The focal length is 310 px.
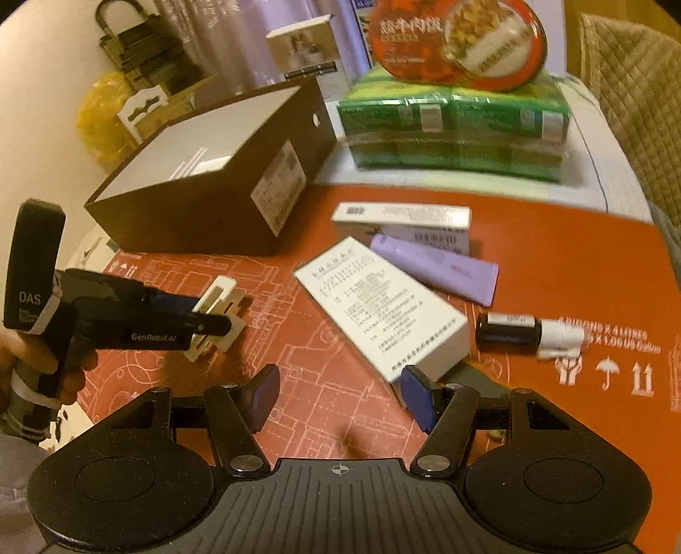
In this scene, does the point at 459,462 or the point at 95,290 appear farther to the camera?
the point at 95,290

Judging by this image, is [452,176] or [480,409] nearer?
[480,409]

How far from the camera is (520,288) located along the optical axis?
0.236 metres

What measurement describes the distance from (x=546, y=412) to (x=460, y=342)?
114mm

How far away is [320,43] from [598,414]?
0.685m

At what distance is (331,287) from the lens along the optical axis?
0.236 m

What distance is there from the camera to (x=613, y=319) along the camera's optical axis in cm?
19.0

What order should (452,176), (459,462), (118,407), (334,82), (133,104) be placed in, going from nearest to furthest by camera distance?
(459,462)
(118,407)
(452,176)
(334,82)
(133,104)

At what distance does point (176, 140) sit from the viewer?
1.731ft

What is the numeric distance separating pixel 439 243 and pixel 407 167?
154 millimetres

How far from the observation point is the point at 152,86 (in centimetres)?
132.2

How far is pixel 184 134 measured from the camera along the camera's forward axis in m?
0.512

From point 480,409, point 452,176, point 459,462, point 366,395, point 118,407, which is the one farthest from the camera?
point 452,176

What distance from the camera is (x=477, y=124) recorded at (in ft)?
0.908

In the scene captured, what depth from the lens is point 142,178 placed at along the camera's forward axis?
480 millimetres

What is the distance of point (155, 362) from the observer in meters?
0.296

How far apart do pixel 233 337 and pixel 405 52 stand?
1.205ft

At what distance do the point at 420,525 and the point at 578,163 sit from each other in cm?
44.2

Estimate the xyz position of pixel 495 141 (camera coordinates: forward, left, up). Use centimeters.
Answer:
(28.4, -16.7, 16.4)

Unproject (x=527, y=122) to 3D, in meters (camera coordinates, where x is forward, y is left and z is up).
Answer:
(0.248, -0.190, 0.175)

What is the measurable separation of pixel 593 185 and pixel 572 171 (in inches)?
1.30

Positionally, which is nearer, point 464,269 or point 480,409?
point 480,409

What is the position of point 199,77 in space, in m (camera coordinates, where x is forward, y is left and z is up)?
(1.570, 0.911, 1.411)
